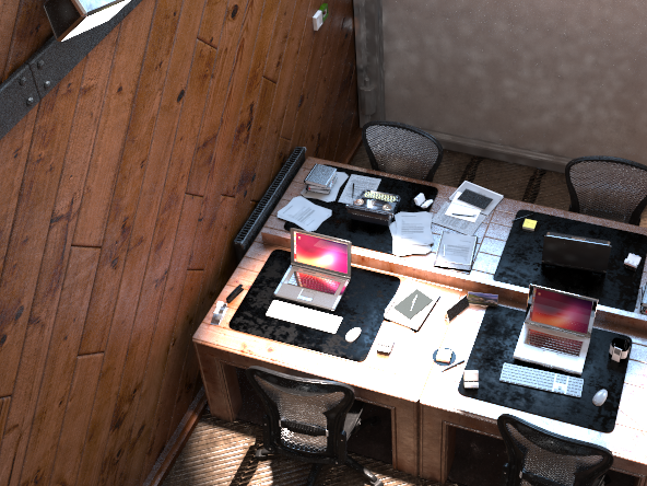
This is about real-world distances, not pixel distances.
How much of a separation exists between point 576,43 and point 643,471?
324 cm

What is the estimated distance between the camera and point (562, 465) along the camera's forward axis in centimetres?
477

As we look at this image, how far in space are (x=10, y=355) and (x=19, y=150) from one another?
0.89 meters

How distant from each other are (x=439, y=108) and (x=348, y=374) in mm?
3041

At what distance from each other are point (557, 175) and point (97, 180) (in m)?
4.16

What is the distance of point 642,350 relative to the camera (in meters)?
5.32

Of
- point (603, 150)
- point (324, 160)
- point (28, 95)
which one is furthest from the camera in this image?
point (603, 150)

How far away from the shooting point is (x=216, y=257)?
5.97 meters

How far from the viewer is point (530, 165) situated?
25.0 feet

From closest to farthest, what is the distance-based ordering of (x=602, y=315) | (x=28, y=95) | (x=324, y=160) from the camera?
(x=28, y=95) < (x=602, y=315) < (x=324, y=160)

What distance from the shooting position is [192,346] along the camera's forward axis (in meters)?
5.93

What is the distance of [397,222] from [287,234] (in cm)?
70

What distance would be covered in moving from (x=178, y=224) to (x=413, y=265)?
1.41 metres

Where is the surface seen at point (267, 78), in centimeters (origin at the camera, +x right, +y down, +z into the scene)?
(-35, -103, 609)

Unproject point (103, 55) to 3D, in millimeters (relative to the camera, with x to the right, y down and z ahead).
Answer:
(-972, -831, 4368)

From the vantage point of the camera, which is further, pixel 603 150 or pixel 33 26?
pixel 603 150

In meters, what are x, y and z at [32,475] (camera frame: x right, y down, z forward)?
(-1.34, 1.07, 4.60)

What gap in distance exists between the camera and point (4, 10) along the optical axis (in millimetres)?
3709

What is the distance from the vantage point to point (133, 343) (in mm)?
5231

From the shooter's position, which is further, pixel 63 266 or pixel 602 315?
pixel 602 315

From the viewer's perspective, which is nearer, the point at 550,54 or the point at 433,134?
the point at 550,54

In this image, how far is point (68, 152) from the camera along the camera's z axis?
14.1ft

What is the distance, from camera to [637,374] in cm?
520
